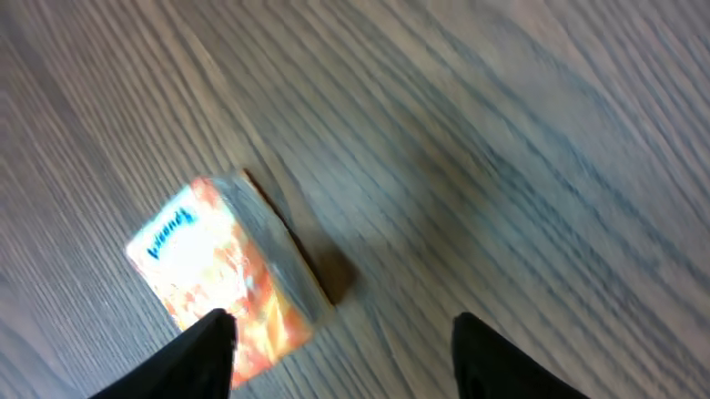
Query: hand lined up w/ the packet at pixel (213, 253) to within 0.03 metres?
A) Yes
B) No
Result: B)
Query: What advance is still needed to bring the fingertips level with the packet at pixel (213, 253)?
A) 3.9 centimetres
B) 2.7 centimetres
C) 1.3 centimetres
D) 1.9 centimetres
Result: A)
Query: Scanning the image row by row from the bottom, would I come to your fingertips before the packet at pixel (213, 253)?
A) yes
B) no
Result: A)
